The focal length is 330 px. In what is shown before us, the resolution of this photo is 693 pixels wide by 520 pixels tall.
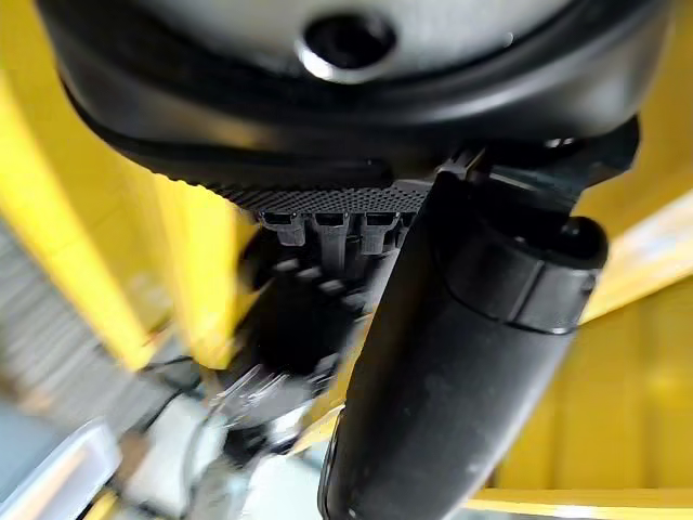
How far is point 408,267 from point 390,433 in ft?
0.122

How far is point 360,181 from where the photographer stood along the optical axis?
2.36 inches

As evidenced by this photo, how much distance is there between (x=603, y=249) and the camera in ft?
0.187

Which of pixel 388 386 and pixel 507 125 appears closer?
pixel 507 125

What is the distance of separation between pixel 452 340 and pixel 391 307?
15 mm

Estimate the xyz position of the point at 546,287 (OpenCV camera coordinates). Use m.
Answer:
(0.031, 0.002, 0.055)

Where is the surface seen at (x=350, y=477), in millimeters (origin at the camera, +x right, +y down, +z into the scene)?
(-3, 52, 84)

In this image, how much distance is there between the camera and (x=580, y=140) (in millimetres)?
52

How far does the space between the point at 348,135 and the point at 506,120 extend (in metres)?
0.023

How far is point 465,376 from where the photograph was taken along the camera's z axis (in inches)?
2.50

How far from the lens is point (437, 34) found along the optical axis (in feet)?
0.130

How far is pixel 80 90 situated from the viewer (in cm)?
4.7

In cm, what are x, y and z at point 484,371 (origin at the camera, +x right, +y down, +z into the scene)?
(2.3, 1.9, 6.3)

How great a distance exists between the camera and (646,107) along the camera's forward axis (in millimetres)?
182

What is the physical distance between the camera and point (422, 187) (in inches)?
2.89

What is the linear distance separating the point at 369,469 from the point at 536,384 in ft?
0.142

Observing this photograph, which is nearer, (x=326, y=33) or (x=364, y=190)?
(x=326, y=33)

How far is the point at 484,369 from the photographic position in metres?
0.063

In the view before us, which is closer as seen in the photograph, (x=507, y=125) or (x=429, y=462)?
(x=507, y=125)

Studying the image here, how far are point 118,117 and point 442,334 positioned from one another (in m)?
0.065
